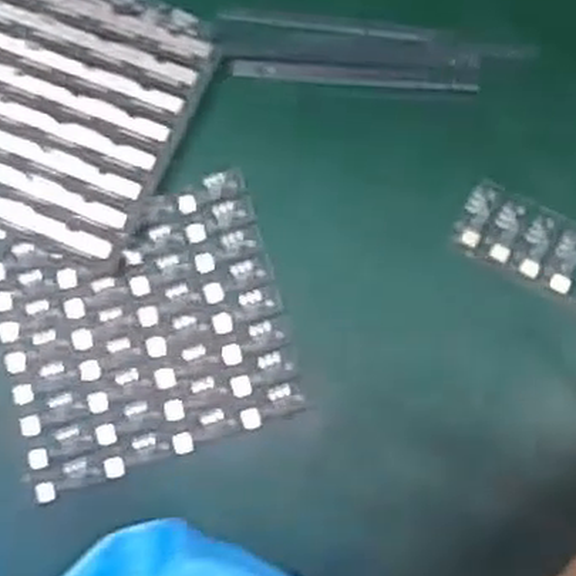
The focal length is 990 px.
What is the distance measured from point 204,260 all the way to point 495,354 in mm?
113

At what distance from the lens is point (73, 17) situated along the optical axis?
15.99 inches

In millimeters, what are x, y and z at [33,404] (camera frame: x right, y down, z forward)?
(-89, 42, 372)

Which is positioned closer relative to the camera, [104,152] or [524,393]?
[524,393]

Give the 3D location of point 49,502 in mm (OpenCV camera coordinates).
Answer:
(-82, 75, 362)

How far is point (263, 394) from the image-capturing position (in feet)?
1.16

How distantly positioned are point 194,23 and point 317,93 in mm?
59

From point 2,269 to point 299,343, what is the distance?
116 millimetres

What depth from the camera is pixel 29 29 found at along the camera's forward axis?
0.41m

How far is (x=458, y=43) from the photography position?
0.37m

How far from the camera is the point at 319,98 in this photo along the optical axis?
37.9cm

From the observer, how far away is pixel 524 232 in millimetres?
347

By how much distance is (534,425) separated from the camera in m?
0.32

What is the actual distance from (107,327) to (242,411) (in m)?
0.06

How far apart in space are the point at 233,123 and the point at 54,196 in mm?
72

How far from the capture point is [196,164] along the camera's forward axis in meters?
0.38

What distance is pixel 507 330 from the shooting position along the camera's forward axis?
340 millimetres

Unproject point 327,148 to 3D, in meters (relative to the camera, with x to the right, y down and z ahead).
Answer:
(0.015, -0.052, 0.372)

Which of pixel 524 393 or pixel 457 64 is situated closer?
pixel 524 393

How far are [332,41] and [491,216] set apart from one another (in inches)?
3.77

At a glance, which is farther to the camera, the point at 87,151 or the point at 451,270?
the point at 87,151
